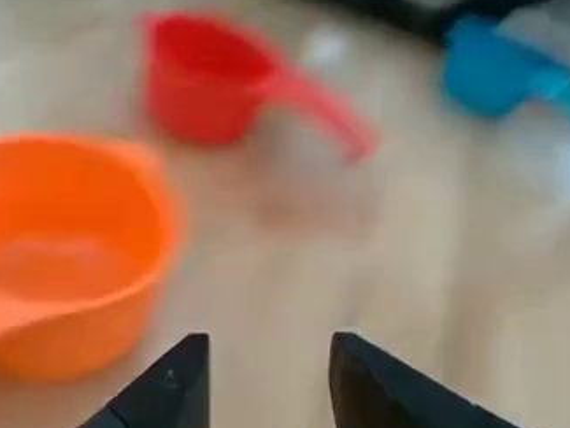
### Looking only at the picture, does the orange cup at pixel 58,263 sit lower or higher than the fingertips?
higher

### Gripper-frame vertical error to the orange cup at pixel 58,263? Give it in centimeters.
2.2 centimetres down

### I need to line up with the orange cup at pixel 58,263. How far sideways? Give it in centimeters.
7.6 centimetres to the left

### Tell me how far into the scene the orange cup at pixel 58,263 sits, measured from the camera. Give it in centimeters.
23.1 centimetres

